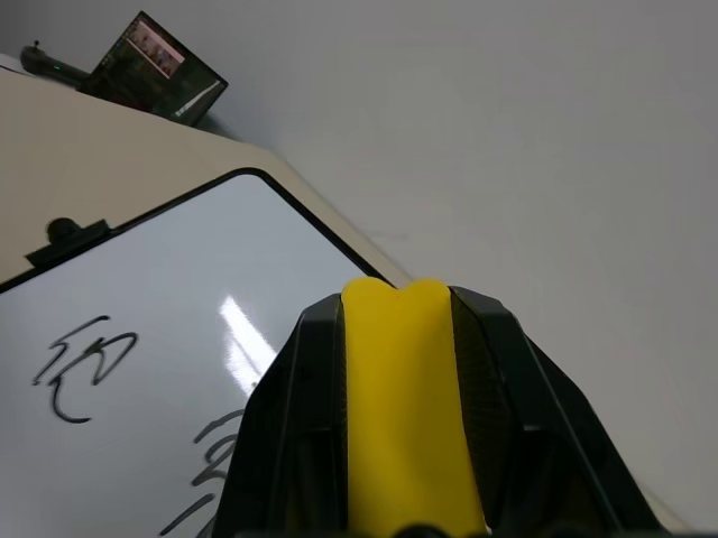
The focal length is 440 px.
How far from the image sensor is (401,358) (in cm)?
9.1

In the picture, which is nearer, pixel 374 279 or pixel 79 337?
pixel 374 279

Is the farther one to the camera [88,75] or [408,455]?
[88,75]

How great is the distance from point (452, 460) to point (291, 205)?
15.3 centimetres

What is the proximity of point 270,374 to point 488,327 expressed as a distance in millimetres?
38

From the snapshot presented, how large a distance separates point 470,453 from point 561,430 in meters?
0.02

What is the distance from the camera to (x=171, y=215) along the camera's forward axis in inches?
7.97

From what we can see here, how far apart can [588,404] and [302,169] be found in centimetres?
71.3

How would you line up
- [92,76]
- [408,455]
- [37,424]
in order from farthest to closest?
[92,76]
[37,424]
[408,455]

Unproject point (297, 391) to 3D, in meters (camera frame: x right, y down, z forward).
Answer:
(-0.008, 0.019, 0.067)

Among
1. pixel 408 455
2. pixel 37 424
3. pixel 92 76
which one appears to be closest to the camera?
pixel 408 455

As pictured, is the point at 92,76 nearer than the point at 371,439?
No

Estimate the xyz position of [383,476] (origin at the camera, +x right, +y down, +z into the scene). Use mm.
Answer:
(5, 37, 77)

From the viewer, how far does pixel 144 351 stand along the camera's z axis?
0.16 m

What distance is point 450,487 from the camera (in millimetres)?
76

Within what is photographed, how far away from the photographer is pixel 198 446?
0.14 meters

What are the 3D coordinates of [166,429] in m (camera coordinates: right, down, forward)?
(-0.062, 0.054, 0.147)

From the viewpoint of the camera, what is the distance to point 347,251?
19.5 centimetres

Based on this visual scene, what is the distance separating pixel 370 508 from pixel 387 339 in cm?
3.2

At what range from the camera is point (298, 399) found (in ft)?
0.21

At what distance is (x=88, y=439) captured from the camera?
0.14 metres

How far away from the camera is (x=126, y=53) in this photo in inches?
30.11

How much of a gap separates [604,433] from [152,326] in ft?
0.51
